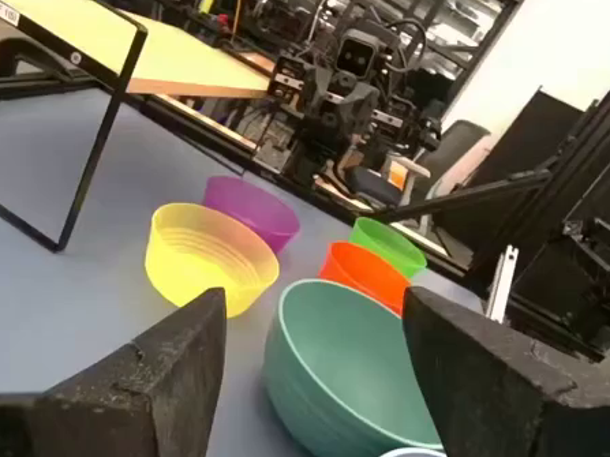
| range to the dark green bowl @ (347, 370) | 396 mm. |
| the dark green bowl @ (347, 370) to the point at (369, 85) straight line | 366 mm. |
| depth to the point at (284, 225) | 570 mm. |
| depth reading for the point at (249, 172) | 787 mm. |
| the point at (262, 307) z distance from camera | 455 mm. |
